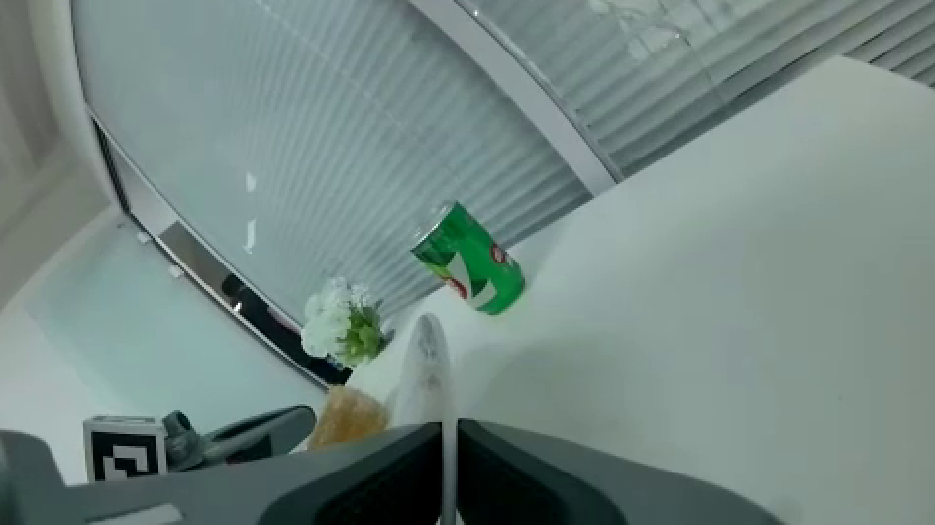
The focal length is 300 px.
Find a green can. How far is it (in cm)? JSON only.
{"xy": [454, 246], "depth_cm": 25.5}
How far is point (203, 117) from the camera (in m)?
0.514
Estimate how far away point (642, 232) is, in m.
0.209
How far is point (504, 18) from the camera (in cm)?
25.9
